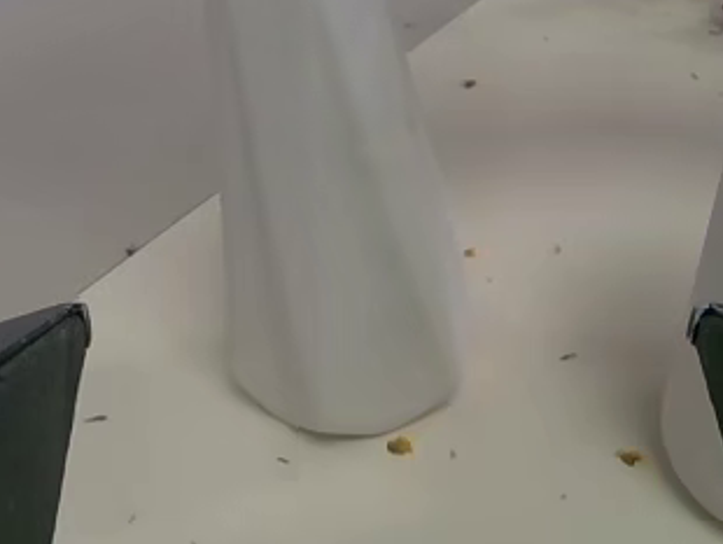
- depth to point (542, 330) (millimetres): 303
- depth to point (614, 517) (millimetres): 243
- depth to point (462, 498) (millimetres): 252
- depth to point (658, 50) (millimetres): 464
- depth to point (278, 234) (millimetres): 233
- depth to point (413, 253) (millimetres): 241
